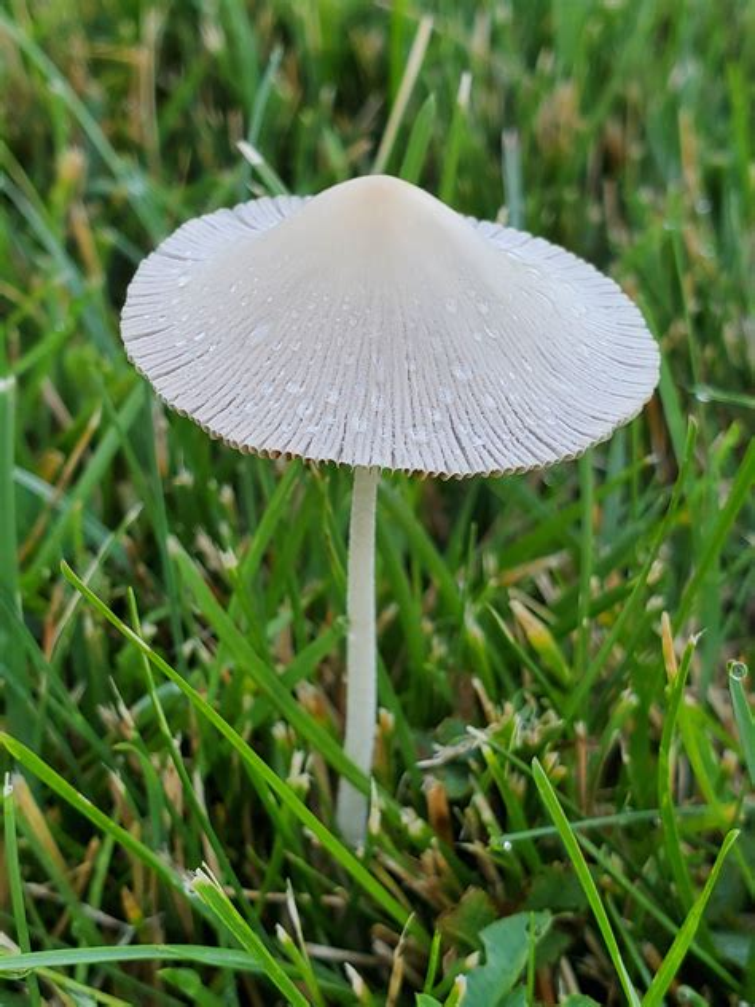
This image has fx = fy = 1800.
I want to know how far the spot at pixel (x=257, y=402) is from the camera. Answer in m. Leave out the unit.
0.128

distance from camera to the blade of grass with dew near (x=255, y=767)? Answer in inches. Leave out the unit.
5.3

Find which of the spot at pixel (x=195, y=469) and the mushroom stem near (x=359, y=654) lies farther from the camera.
spot at pixel (x=195, y=469)

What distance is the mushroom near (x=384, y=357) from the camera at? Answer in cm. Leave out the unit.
13.0

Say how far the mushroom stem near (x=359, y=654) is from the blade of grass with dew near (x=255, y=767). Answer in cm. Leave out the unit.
1.6

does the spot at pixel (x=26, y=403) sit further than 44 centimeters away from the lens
nope

